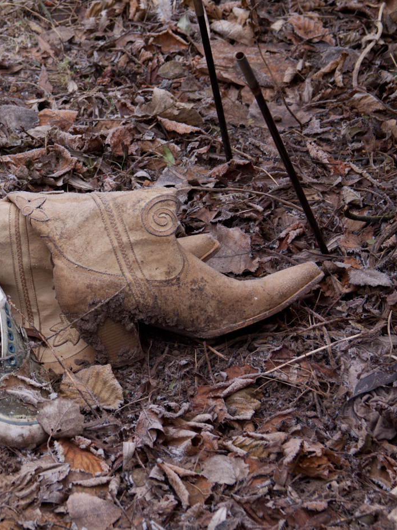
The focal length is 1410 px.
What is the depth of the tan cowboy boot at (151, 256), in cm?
160.1
